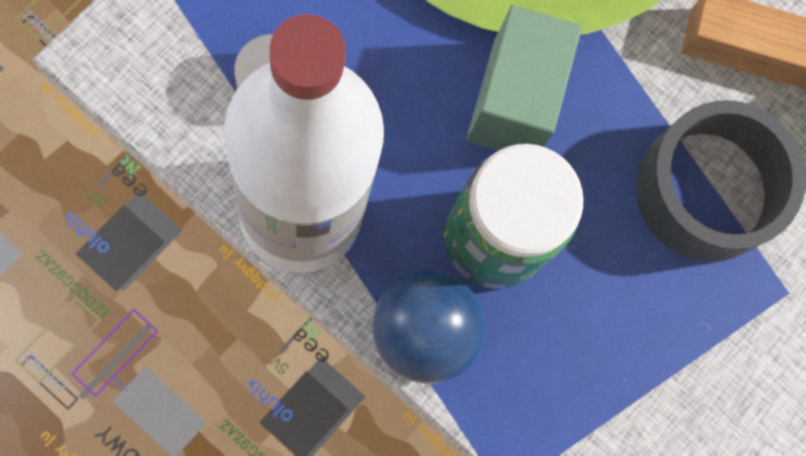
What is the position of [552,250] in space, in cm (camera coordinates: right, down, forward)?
(8.2, 1.2, 70.2)

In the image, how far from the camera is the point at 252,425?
136.5 centimetres

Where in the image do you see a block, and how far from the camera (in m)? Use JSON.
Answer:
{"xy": [524, 80], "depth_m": 0.753}

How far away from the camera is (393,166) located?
2.640 feet

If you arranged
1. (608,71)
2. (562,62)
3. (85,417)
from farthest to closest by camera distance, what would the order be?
(85,417), (608,71), (562,62)

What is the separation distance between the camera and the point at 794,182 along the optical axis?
2.543ft

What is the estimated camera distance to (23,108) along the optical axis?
1412 mm

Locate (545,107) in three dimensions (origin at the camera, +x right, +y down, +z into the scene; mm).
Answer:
(84, -71, 750)

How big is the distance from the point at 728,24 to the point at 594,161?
121mm

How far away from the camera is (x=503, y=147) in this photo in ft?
2.63

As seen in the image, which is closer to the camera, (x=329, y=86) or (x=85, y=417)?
(x=329, y=86)

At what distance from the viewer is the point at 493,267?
2.383 feet

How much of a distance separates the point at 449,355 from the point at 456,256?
7.0 centimetres

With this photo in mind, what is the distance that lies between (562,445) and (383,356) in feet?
0.42

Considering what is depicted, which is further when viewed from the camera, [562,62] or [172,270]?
[172,270]

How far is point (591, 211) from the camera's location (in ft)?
2.66

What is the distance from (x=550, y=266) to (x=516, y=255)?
0.11 m

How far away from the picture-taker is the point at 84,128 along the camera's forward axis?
1413mm
